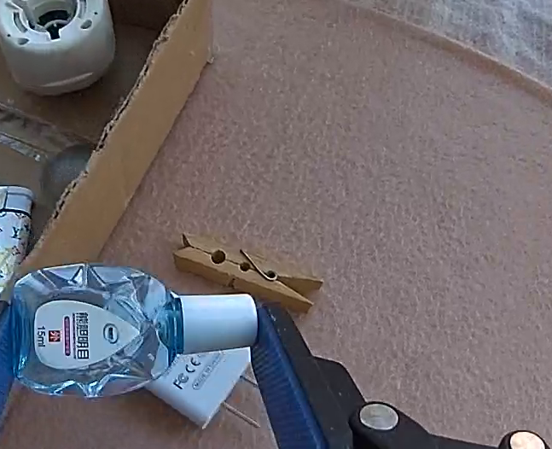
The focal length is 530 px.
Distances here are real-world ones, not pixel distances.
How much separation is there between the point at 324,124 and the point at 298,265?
0.07 meters

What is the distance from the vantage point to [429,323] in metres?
0.22

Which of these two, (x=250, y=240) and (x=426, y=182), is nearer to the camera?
(x=250, y=240)

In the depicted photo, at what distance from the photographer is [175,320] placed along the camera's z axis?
4.44 inches

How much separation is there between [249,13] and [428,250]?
0.16 m

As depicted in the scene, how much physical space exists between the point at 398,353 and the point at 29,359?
0.15 meters

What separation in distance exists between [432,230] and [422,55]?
10.6 centimetres

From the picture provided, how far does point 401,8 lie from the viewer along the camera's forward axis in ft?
0.98

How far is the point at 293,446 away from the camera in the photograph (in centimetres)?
8.7

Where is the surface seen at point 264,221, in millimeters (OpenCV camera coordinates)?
(-5, -1, 228)

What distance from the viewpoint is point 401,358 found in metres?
0.21

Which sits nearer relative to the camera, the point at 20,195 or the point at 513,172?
the point at 20,195

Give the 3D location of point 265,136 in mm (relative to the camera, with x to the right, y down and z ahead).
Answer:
(-4, -41, 247)

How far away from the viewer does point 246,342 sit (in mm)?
117

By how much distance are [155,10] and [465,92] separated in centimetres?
17.3

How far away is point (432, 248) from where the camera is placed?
0.23 meters

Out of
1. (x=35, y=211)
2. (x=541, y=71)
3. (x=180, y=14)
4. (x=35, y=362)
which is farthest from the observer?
(x=541, y=71)

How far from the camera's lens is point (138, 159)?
0.21 metres

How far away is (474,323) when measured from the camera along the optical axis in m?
0.22

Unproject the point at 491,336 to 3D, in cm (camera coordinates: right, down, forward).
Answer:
(9.8, 5.0, 21.8)

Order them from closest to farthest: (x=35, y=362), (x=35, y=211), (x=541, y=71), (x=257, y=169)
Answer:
(x=35, y=362) → (x=35, y=211) → (x=257, y=169) → (x=541, y=71)

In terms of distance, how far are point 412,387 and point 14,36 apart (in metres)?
0.22

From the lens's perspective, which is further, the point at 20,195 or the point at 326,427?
the point at 20,195
